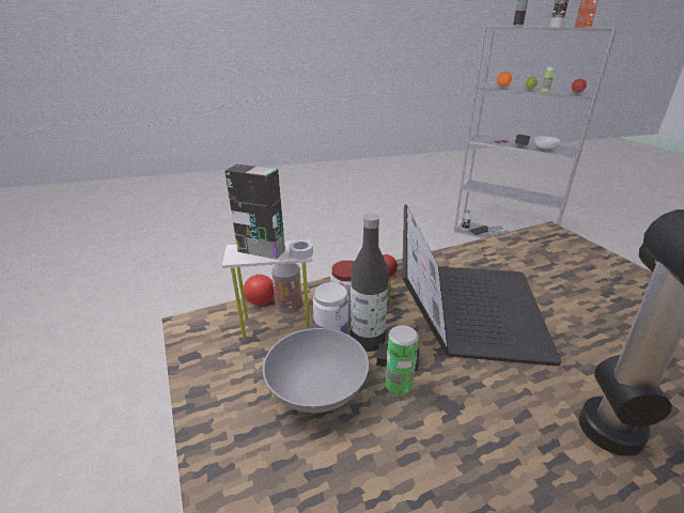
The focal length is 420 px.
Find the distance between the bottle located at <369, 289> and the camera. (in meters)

0.81

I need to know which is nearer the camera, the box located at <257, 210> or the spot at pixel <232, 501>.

spot at pixel <232, 501>

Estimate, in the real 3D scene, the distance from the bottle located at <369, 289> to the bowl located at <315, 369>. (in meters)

0.20

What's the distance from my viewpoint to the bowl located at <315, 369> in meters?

0.85

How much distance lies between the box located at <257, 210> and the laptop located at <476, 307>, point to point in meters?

0.57

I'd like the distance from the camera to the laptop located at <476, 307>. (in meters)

1.00

